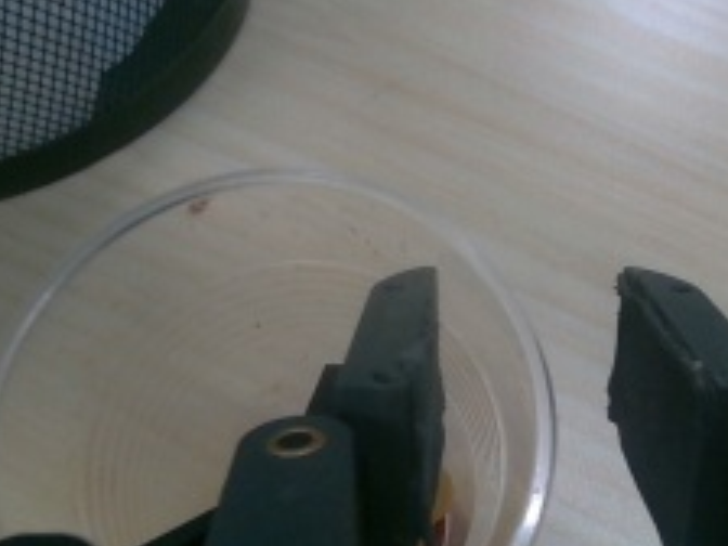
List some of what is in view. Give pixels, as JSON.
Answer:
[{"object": "clear bowl", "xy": [180, 359]}]

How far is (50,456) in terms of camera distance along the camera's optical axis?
7.49 inches

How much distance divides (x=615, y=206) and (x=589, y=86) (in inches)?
1.82

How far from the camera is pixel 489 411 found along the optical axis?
0.18m

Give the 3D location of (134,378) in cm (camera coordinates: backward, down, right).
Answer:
(-19.7, 2.8, -6.0)

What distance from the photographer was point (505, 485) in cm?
17.2

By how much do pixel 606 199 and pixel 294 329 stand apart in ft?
0.32

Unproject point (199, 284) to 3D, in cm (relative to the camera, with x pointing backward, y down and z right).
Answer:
(-20.7, 0.3, -4.5)

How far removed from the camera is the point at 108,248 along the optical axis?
8.49 inches

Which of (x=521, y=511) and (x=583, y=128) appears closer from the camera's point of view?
(x=521, y=511)

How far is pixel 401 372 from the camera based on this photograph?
0.08m

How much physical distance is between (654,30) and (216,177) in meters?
0.15

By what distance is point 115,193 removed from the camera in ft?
0.73

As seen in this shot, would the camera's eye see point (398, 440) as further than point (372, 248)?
No

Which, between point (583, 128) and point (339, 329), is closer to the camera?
point (339, 329)

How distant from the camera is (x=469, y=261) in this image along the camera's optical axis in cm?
20.1

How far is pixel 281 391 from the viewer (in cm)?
19.1

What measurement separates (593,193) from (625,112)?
0.03 metres
